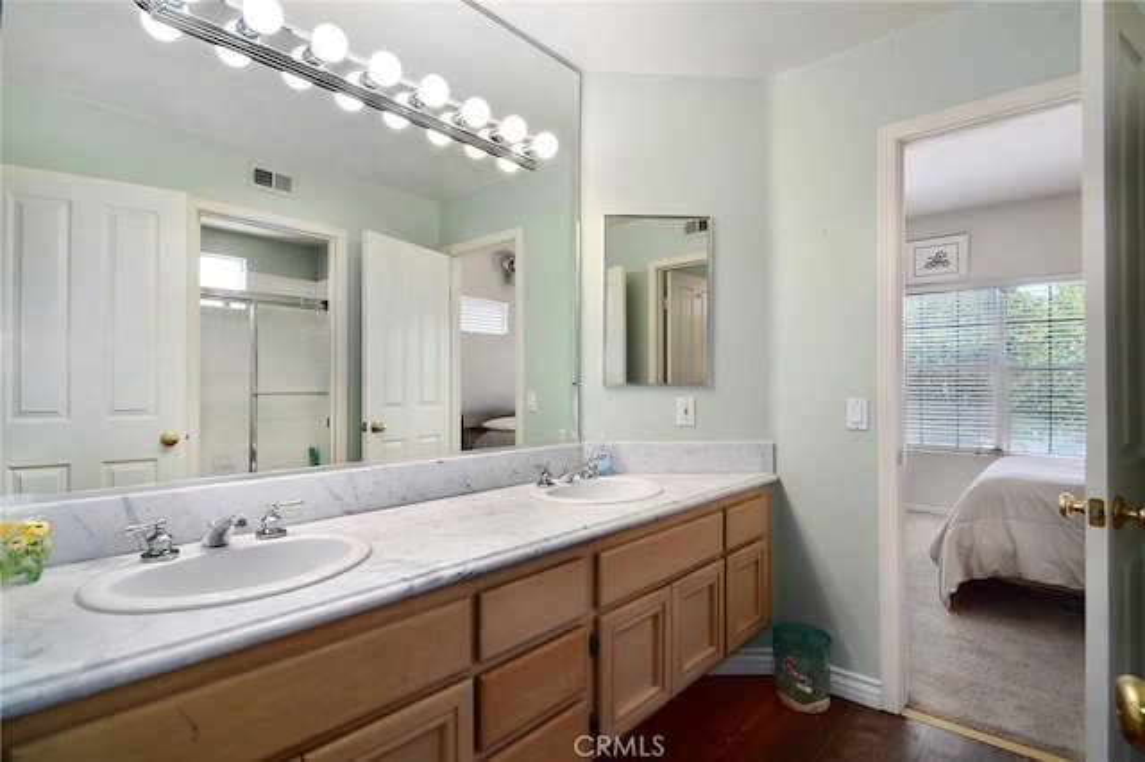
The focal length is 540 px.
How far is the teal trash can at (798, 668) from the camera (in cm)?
196.2
